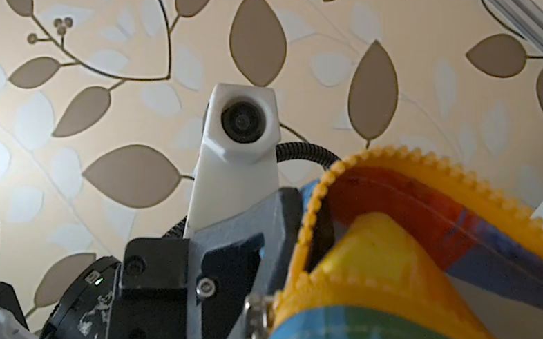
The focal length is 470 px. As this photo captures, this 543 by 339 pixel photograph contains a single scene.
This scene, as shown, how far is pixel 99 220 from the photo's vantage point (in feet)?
2.479

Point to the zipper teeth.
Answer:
[463,177]

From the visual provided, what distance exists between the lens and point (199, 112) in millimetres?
752

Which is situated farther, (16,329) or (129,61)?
(129,61)

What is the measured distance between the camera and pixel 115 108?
750 mm

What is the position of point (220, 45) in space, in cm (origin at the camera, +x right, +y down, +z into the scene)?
(-8.3, -19.5, 74.9)

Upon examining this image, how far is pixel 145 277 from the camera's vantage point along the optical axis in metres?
0.197

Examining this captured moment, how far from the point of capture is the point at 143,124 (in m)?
0.751

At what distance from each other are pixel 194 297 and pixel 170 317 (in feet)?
0.060

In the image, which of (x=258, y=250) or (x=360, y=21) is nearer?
(x=258, y=250)

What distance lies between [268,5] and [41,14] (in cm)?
37.9

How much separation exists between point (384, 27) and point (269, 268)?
0.694 m

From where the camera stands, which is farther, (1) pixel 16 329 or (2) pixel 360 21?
(2) pixel 360 21

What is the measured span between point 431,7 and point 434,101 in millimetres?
148

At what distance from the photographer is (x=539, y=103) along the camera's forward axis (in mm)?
755

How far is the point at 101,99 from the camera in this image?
750 millimetres

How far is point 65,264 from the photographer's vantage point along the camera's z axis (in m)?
0.757

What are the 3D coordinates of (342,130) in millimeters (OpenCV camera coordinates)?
(116, -64, 754)
